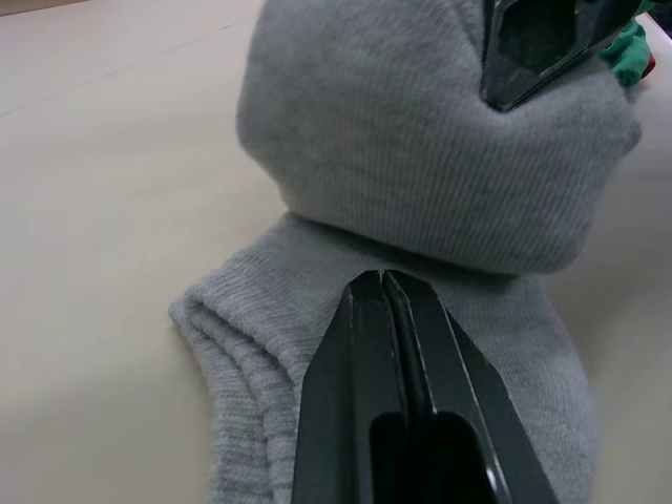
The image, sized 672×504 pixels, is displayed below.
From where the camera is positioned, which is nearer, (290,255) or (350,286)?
(350,286)

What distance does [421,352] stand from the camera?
0.210 feet

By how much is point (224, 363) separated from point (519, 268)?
6.8 centimetres

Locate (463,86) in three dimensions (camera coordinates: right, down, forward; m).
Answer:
(0.025, -0.031, 0.078)

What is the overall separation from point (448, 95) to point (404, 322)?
4.4 centimetres

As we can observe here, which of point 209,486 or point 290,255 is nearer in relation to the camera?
point 209,486

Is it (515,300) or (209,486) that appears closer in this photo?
(209,486)

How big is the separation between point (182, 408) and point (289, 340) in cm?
2.6

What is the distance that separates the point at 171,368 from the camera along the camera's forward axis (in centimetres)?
9.3

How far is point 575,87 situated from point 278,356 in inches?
3.19

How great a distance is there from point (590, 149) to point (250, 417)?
8.4 centimetres

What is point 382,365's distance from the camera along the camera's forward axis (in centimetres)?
6.3

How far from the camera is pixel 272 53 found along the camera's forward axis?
0.303 ft

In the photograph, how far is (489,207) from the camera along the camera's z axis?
0.081 metres

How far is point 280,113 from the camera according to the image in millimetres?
95

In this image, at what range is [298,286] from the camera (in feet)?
0.330

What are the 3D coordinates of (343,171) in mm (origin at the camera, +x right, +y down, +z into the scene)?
(2, -17, 91)

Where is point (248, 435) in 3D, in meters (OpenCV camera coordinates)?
(-0.016, 0.034, 0.075)

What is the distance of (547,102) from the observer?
0.081 metres

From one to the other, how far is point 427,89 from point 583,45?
35 mm

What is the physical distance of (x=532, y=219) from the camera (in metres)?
0.081
